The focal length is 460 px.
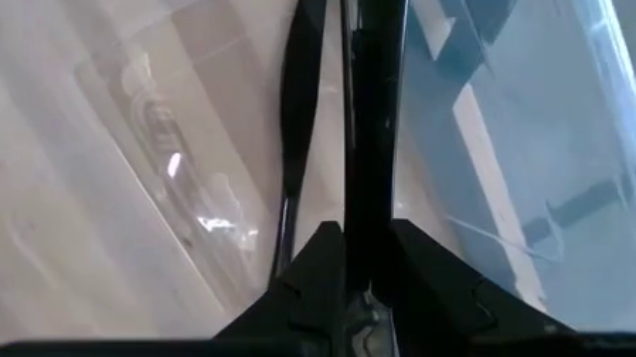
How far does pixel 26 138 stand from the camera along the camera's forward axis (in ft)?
0.76

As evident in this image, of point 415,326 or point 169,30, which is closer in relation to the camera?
point 415,326

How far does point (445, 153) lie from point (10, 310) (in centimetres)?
25.1

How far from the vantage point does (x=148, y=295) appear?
0.855 ft

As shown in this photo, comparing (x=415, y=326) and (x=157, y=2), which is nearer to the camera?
(x=415, y=326)

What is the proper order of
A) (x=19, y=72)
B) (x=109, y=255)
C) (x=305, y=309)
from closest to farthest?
(x=305, y=309) → (x=19, y=72) → (x=109, y=255)

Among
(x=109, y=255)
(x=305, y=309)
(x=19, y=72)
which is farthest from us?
(x=109, y=255)

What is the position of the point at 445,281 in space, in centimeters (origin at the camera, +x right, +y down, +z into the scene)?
(2.0, 1.6, 7.4)

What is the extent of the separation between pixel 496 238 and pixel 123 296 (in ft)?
0.71

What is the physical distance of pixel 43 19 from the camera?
221mm

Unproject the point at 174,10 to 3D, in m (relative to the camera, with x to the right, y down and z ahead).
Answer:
(-0.073, -0.086, 0.232)

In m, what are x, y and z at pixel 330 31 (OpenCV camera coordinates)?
(0.007, -0.080, 0.247)

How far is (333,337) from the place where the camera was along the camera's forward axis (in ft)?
0.21

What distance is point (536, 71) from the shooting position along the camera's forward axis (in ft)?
0.87

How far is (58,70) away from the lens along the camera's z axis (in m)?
0.23

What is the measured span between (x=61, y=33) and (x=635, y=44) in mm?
1461

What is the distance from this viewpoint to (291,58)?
0.807 ft

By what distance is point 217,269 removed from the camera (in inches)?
10.42

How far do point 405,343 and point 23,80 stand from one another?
228mm

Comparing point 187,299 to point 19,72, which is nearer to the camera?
point 19,72

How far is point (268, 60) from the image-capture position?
246 mm

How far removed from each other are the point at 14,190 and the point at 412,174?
21.6 cm

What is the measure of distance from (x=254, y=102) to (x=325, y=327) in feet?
0.66
